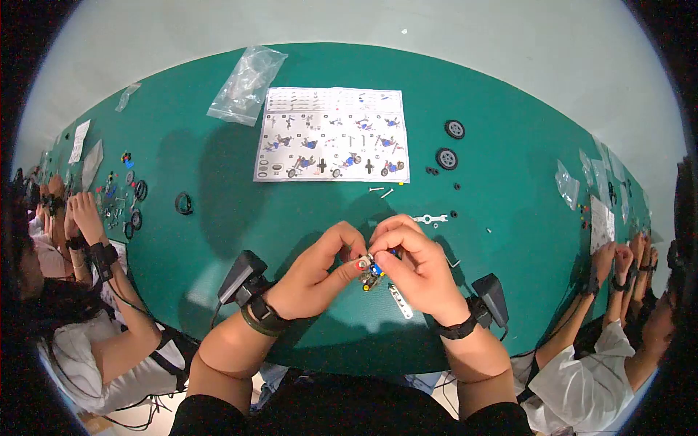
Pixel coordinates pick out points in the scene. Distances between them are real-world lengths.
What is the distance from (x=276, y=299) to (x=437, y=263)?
169mm

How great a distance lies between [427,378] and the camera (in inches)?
15.37

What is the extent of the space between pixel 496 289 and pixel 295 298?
0.219m

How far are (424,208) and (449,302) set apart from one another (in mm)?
150

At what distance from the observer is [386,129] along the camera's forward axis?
0.334 metres

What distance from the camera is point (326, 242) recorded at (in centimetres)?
21.0

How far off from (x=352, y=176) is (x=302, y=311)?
19.3 cm

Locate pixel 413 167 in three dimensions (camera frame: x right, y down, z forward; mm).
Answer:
(94, -69, 326)

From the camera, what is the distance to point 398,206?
1.045 ft

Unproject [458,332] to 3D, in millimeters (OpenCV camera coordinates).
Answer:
(126, 141, 216)

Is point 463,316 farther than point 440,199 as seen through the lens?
No

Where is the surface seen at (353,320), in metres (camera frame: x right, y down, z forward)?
(0.003, 0.152, 0.291)

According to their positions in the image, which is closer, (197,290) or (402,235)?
(402,235)

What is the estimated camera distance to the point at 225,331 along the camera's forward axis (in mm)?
221

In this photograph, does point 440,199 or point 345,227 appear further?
point 440,199

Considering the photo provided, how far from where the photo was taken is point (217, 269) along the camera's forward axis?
29.1cm

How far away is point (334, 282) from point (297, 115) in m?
0.262

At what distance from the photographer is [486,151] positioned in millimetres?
335

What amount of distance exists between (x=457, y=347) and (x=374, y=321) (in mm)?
124

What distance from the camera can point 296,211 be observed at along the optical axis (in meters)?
0.305

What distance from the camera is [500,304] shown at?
0.205 m
